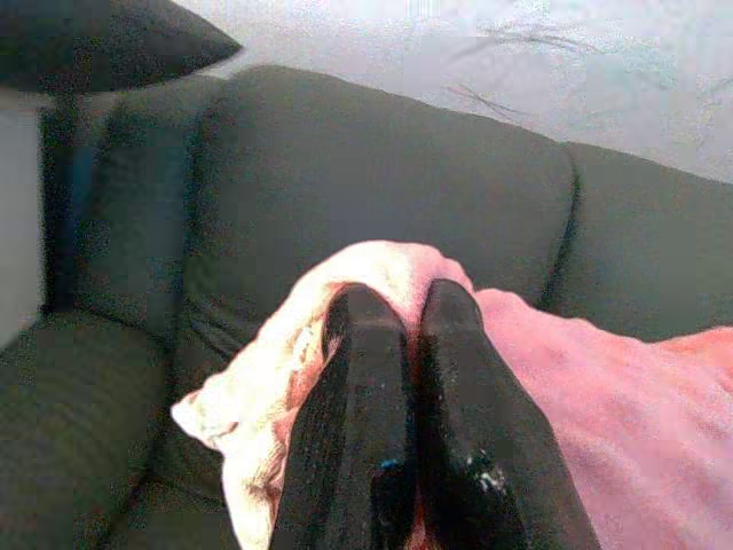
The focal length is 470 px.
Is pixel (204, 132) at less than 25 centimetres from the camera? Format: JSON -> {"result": false}
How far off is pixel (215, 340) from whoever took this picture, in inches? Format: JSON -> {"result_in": 24.1}
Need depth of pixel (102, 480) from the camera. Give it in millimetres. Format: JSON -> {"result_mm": 501}
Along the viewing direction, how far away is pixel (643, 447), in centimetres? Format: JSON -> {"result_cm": 10.2}
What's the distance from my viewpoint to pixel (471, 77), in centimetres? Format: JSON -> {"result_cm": 83.4}
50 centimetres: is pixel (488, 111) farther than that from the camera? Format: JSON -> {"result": true}
